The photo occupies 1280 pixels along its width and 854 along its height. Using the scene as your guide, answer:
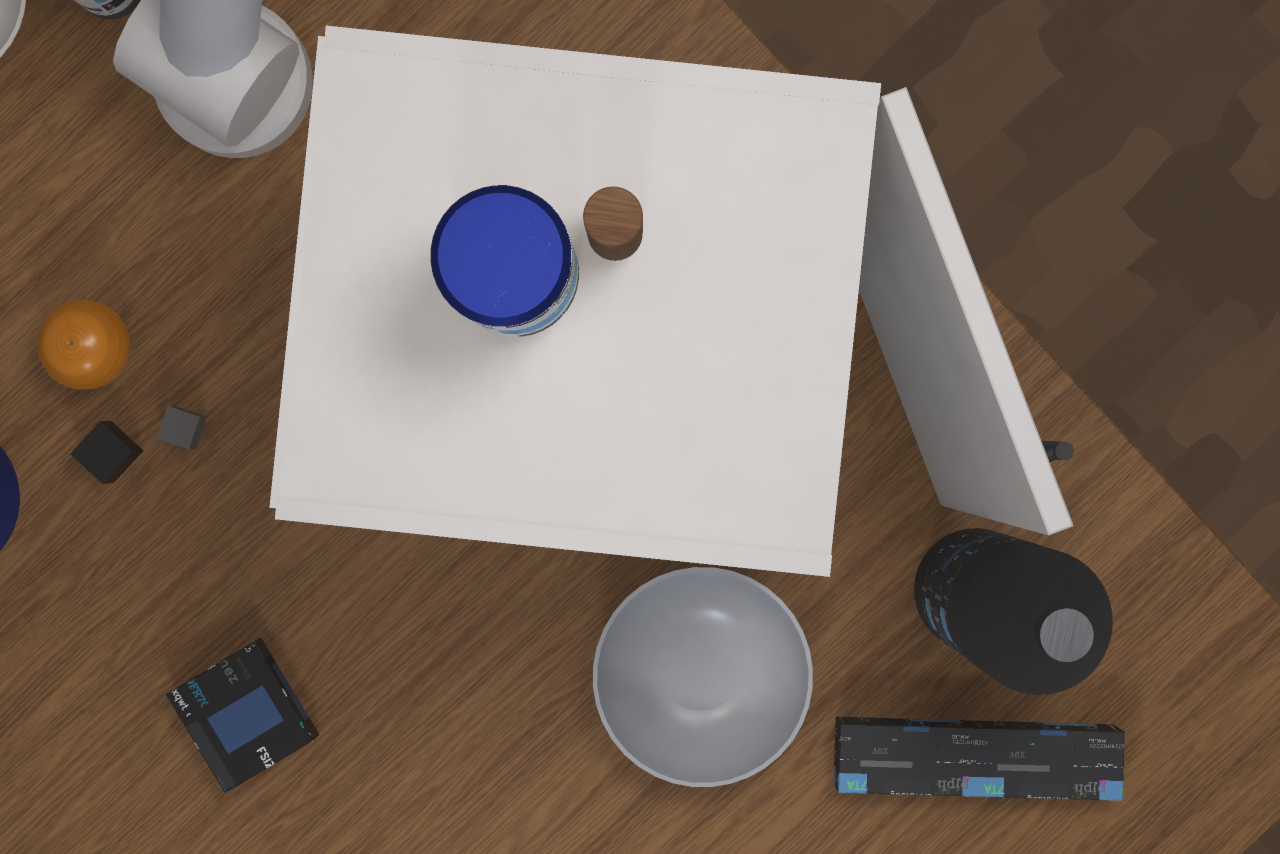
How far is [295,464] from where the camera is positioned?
1.072m

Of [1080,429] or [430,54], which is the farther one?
[1080,429]

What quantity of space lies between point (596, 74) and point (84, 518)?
1.946 ft

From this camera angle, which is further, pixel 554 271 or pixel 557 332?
pixel 557 332

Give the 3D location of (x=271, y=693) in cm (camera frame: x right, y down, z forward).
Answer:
(-25.8, 18.6, 143.1)

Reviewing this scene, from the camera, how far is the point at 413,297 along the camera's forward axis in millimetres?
1072

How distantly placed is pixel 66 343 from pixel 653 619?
17.66 inches

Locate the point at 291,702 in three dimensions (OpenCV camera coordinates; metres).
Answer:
(-0.244, 0.193, 1.433)

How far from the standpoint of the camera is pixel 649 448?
1.072 m

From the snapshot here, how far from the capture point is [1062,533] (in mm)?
1459

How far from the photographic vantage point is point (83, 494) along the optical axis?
1.458 m

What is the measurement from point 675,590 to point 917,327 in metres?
0.295

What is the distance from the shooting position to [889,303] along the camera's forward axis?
4.362 ft

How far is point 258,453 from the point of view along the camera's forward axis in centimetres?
145.8

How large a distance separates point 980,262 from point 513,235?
1.367m

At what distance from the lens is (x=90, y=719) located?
1459 millimetres

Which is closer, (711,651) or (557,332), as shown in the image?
(557,332)
